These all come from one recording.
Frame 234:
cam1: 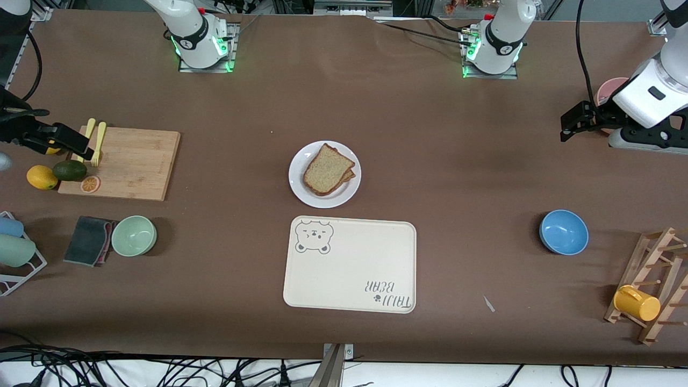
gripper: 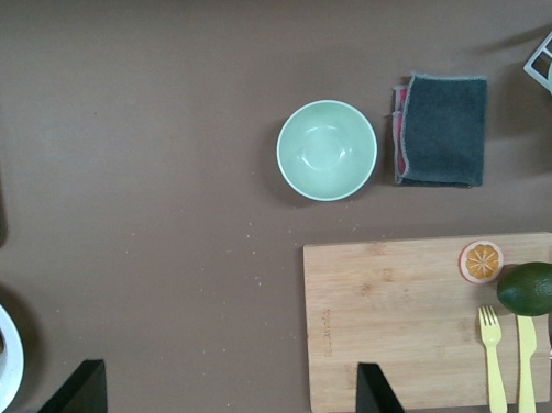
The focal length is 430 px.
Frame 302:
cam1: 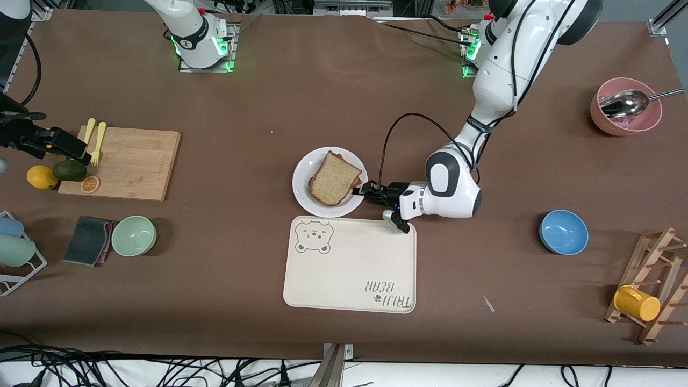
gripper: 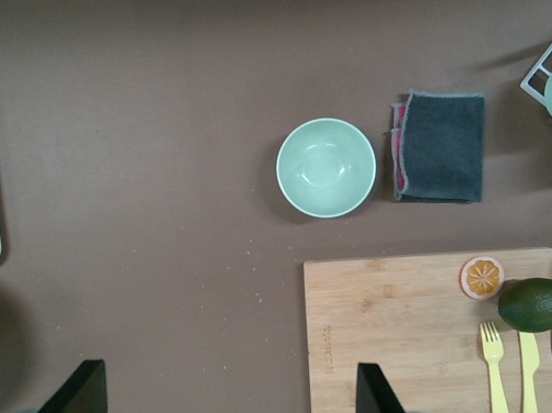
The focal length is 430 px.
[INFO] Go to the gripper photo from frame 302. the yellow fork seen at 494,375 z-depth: 56.8 centimeters
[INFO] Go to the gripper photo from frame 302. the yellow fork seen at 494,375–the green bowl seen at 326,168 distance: 36.0 centimeters
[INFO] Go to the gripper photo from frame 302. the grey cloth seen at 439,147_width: 11.9 centimeters
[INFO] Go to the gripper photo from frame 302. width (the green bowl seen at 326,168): 12.3 centimeters
